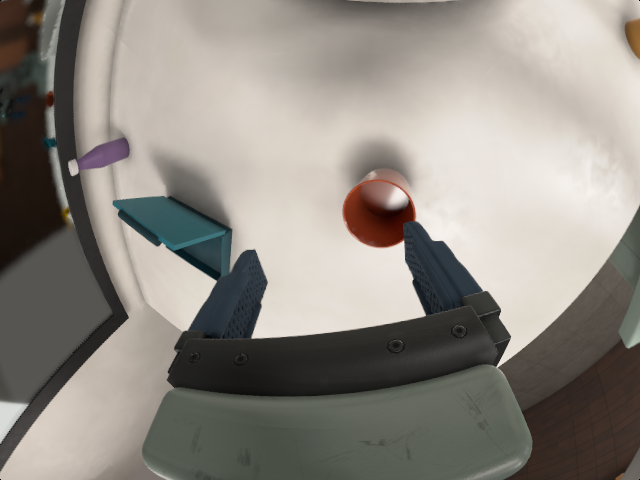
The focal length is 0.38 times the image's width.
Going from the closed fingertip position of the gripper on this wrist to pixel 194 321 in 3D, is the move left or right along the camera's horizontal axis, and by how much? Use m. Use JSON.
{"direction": "left", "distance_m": 0.064}

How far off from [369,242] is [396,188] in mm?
80

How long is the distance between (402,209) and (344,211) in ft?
0.297

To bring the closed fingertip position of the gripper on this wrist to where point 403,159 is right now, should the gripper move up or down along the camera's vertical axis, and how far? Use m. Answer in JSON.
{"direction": "up", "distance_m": 0.107}

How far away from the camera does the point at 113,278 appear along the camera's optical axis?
0.631 meters

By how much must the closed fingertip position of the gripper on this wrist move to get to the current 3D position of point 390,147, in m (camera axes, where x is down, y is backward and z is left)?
(-0.121, -0.114, -0.078)

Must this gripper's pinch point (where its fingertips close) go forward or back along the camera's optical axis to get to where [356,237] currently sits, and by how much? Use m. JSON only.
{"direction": "forward", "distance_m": 0.105}

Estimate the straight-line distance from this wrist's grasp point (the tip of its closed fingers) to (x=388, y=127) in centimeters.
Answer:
19.1

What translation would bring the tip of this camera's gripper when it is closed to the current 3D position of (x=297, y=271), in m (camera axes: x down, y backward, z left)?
(0.046, -0.265, 0.047)

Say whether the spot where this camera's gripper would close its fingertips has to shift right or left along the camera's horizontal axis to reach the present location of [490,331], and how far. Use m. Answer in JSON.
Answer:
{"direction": "right", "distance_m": 0.047}

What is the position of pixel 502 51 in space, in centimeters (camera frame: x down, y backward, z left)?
(-21.5, -15.6, -20.8)

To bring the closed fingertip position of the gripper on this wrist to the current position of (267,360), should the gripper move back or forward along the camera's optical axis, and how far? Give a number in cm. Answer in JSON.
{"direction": "back", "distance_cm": 9.3}

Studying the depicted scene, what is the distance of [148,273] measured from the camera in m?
0.679

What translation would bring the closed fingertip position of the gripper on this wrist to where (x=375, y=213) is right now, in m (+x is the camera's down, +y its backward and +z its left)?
(-0.044, -0.154, -0.065)

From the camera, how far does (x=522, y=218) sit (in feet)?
0.791

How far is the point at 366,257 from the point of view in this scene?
14.01 inches

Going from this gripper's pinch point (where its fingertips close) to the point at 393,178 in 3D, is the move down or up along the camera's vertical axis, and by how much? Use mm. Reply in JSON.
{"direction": "up", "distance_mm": 73}

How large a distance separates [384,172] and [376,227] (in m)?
0.068

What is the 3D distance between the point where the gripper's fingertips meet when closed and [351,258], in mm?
218

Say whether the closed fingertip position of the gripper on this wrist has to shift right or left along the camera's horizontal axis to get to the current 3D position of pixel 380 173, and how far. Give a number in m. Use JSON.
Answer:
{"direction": "right", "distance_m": 0.058}
